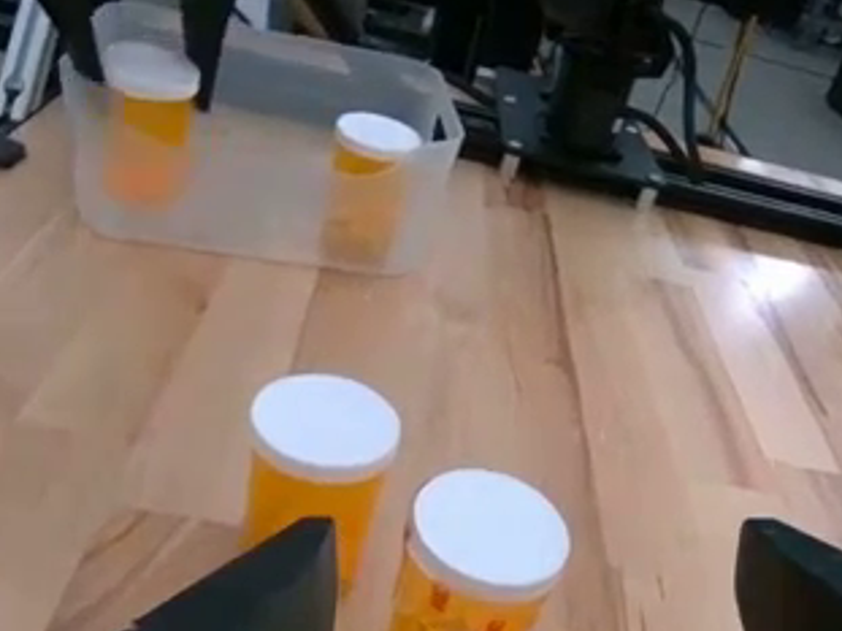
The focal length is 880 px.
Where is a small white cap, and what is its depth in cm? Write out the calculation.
Pixel: (383, 139)
Edge pixels: (336, 123), (415, 149)
Size in the image = √((415 - 336)² + (149 - 123)²) = 83 px
Actual size ≈ 4.4 cm
Depth = focal length · actual size / size in the image = 880 · 4.4 / 83 = 46.7 cm
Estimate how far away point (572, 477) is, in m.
0.38
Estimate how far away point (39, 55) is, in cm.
54.0
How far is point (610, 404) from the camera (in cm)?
43.5
